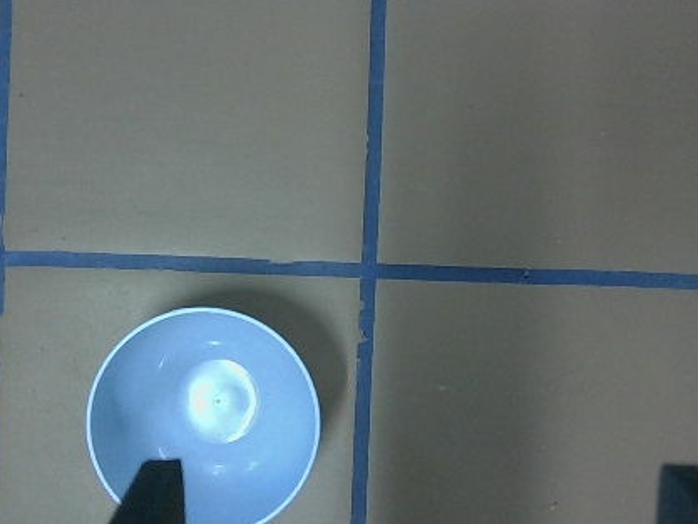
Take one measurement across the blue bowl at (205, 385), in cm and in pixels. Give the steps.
Physical size ≈ 13.7 cm
Edge pixels: (101, 367), (308, 472)
Size in the image = √((308 − 101)² + (472 − 367)²) = 232 px
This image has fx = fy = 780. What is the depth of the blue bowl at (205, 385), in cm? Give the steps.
Depth = focal length × physical size ÷ size in the image = 780 × 13.7 ÷ 232 = 46.1 cm
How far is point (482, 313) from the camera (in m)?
0.50
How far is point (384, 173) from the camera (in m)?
0.50
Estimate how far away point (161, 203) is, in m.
0.51
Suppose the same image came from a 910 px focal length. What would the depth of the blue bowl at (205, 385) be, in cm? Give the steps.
Depth = focal length × physical size ÷ size in the image = 910 × 13.7 ÷ 232 = 53.7 cm
